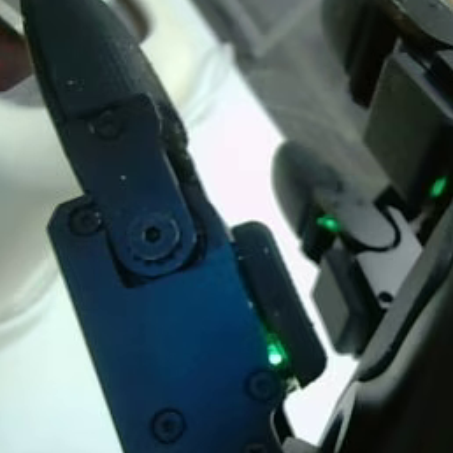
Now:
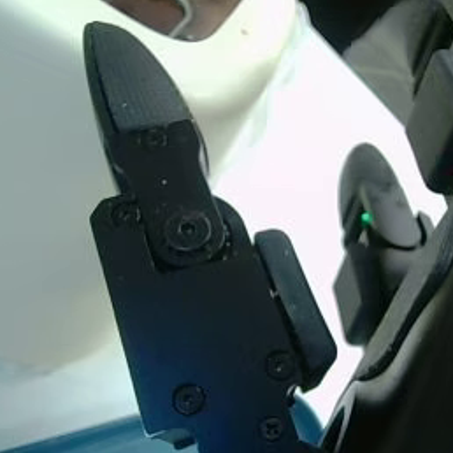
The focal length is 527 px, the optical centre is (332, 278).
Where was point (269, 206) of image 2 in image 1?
hidden
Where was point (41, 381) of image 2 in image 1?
out of view
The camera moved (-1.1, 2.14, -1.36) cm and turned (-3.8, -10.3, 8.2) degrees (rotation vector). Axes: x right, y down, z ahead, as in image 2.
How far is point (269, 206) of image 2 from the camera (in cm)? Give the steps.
Match in image 1: hidden, so can't triangulate
Estimated depth ≈ 36.4 cm
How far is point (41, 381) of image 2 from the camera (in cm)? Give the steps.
Match in image 1: out of view, so can't triangulate
Estimated depth ≈ 23.0 cm
